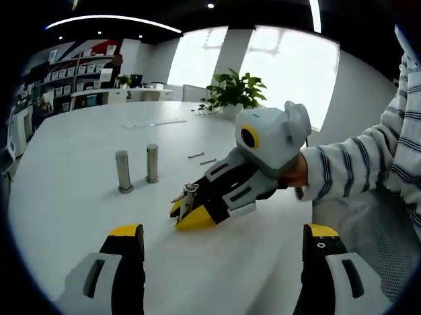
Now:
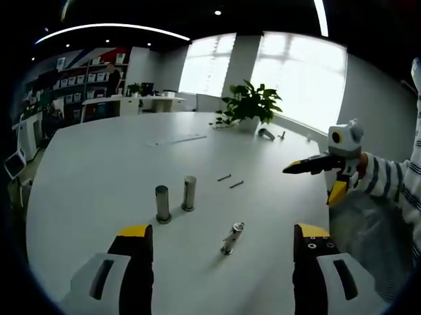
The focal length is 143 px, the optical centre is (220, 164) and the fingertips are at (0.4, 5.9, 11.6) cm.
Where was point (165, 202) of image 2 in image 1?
[125, 170]
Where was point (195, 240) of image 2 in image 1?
[152, 209]
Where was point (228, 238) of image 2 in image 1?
[179, 199]
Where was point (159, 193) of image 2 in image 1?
[118, 159]
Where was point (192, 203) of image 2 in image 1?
[156, 174]
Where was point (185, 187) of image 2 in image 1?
[147, 156]
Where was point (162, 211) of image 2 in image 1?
[123, 180]
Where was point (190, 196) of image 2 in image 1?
[153, 166]
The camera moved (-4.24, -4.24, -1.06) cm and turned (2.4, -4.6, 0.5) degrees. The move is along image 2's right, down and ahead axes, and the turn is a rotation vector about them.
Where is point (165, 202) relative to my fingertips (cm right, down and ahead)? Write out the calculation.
Same point in image 1: (125, 170)
Lens distortion: too large to triangulate
Estimated depth ~ 19.5 cm
Right of the camera ~ -8.2 cm
Down from the camera ~ 5.7 cm
From the fingertips = (right, down, depth) - fingertips = (-8.2, 5.7, 19.5) - (0.4, 5.9, 11.6) = (-8.6, -0.2, 7.9) cm
Would closing now pinch that exact spot? no
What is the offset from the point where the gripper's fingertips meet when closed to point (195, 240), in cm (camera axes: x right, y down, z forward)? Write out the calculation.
Same point in image 1: (152, 209)
Lens distortion: too large to triangulate
Estimated depth ~ 19.7 cm
Right of the camera ~ -4.0 cm
Down from the camera ~ 11.8 cm
From the fingertips = (right, down, depth) - fingertips = (-4.0, 11.8, 19.7) - (0.4, 5.9, 11.6) = (-4.4, 5.9, 8.1) cm
Would closing now pinch that exact spot? no
